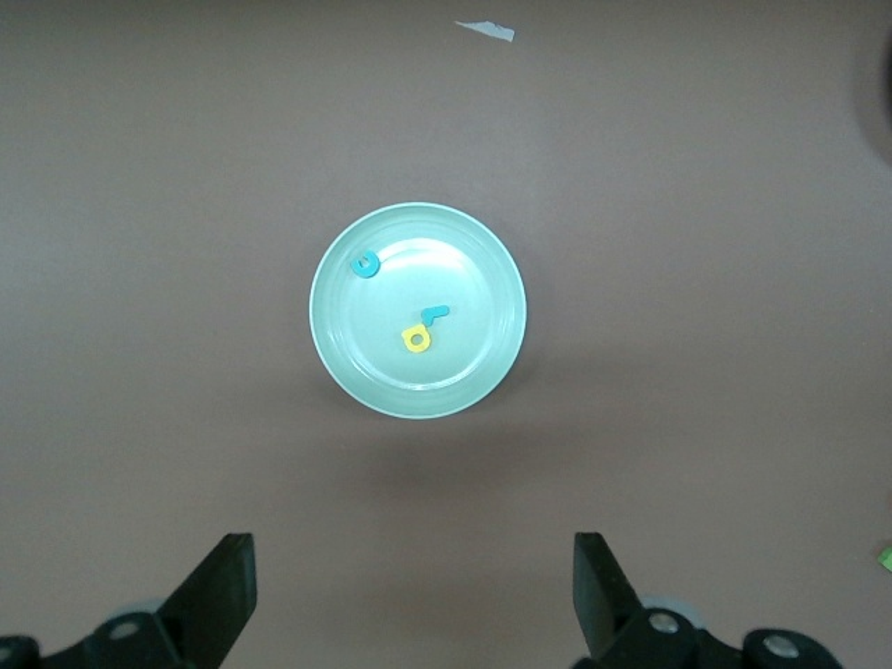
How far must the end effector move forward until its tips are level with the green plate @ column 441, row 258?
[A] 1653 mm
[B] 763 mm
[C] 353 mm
C
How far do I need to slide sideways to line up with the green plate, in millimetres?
Right by 1 mm
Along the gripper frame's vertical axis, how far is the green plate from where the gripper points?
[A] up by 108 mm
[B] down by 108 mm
A
